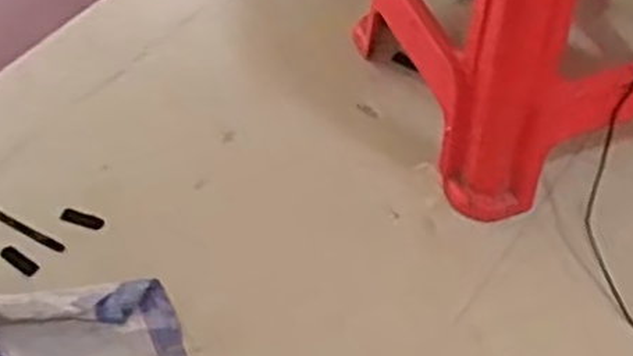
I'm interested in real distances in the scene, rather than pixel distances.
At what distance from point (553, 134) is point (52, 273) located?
1.952ft

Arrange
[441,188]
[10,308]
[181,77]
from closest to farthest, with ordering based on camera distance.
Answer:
[10,308] → [441,188] → [181,77]

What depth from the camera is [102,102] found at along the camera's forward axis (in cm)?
121.0

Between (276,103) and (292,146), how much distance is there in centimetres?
8.7

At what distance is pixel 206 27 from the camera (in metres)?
1.333

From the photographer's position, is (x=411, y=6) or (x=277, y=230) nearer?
(x=277, y=230)

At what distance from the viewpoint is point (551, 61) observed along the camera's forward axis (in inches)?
38.05

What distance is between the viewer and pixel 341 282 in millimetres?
1042

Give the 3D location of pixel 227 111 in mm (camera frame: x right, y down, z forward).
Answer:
(-119, -89, 1242)

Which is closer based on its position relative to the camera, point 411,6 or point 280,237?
point 280,237

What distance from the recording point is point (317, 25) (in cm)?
133.2

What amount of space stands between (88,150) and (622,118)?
2.117ft

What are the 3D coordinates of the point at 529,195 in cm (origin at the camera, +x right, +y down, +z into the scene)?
(25.2, 2.1, 108.2)

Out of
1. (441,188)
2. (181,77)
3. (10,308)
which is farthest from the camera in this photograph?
(181,77)

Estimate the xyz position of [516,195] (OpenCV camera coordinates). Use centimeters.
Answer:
(23.8, 2.1, 108.3)

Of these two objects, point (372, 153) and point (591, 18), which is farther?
point (591, 18)

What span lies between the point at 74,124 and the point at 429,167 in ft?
1.466

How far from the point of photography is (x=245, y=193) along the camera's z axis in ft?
3.727

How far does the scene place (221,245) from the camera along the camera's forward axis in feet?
3.546

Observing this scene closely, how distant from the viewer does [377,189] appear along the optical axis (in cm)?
112.1

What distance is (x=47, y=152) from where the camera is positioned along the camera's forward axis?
1.139m

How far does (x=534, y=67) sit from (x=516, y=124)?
2.85 inches

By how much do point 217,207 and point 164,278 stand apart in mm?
110
